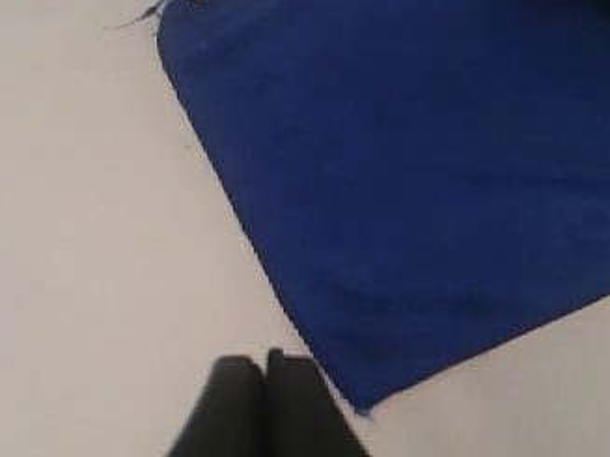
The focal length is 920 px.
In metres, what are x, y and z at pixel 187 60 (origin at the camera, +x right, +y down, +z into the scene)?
(-0.071, -0.102, 0.549)

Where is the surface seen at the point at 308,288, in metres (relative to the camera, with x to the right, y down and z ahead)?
(0.002, 0.029, 0.456)

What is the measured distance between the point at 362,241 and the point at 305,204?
0.038 metres

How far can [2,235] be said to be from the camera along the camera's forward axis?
48.1cm

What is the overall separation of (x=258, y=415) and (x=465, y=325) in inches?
14.02

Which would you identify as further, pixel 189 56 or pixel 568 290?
pixel 189 56

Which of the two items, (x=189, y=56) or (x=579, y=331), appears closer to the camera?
(x=579, y=331)

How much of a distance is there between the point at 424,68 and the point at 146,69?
16.8 centimetres

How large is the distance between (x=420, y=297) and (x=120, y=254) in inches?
6.09

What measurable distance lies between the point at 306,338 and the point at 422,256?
2.90 inches

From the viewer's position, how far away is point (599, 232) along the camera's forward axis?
472mm

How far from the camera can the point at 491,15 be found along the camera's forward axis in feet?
1.854

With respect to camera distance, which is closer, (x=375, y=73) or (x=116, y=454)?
(x=116, y=454)

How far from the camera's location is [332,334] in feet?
1.448

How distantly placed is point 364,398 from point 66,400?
138mm

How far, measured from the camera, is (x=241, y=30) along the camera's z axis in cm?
56.2

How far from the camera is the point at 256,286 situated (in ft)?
1.519

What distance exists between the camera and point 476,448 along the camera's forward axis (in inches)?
16.31

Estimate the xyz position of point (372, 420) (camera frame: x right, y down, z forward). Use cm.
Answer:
(3.0, 8.6, 42.1)

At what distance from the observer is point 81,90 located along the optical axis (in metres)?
0.542

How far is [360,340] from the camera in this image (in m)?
0.440
